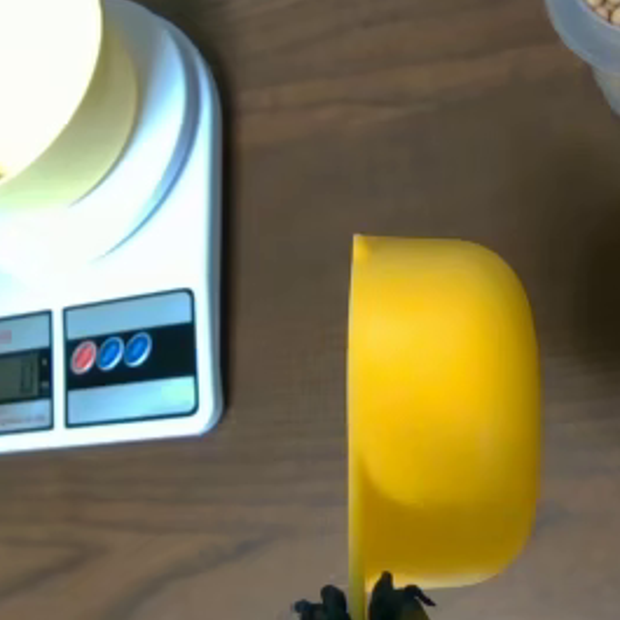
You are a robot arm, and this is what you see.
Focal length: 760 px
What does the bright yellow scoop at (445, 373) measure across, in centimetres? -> 3 centimetres.
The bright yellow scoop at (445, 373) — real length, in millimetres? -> 50 millimetres.
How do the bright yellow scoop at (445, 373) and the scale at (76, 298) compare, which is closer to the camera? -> The bright yellow scoop.
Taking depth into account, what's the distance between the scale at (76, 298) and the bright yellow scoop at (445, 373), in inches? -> 11 inches.
